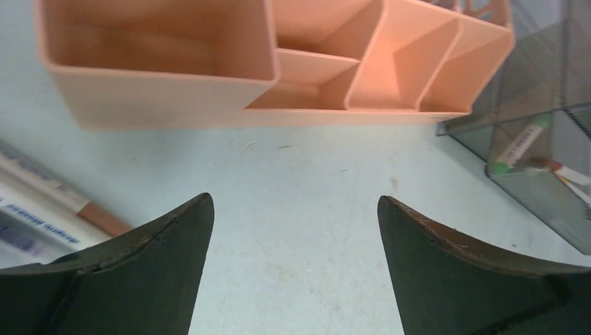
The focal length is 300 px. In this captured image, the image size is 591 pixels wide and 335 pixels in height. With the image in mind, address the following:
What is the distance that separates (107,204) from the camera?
16.9 centimetres

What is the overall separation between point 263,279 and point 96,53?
6.93 inches

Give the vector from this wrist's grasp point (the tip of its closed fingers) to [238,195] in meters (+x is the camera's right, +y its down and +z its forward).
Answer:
(-0.039, 0.001, 0.060)

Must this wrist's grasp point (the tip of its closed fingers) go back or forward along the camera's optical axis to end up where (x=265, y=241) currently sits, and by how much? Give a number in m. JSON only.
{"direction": "forward", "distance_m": 0.066}

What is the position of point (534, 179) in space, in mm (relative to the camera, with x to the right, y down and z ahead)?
(199, 9, 248)

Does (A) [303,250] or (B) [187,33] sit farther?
(A) [303,250]

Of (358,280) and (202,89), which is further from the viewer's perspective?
(358,280)

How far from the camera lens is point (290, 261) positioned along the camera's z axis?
0.735 ft

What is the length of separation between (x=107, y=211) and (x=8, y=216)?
4.1 cm

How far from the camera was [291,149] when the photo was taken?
0.236 m

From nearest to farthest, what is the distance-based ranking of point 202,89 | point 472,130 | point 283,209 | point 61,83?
1. point 61,83
2. point 202,89
3. point 283,209
4. point 472,130

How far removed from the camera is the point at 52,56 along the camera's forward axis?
0.316ft

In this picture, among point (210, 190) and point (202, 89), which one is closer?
point (202, 89)

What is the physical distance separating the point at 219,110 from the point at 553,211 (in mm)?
323

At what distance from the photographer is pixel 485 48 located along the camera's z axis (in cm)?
27.8

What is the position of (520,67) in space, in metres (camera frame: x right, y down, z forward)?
(0.215, -0.097, 0.285)

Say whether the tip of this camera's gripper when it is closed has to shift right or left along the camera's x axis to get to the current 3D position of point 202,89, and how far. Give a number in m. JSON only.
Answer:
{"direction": "left", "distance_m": 0.038}

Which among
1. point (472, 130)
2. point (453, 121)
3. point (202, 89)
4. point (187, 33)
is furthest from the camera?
point (453, 121)

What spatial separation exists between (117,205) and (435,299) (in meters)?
0.168

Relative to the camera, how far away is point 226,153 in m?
0.208

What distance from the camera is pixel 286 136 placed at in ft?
0.770

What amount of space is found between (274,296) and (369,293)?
9.2 centimetres

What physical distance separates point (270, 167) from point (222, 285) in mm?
87

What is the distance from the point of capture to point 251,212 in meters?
0.213

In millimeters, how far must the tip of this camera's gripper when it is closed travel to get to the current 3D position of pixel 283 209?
78

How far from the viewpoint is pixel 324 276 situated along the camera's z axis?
0.238 metres

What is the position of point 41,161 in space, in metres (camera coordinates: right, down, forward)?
(-0.135, -0.004, 0.156)
